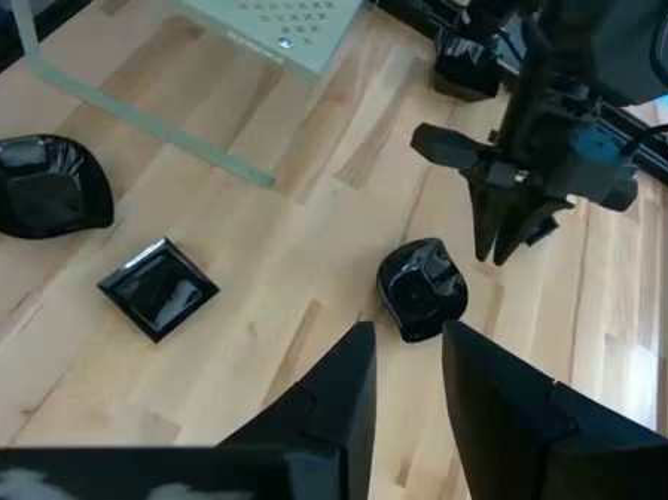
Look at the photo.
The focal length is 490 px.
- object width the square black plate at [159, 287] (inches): 2.4
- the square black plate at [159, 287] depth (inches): 14.4
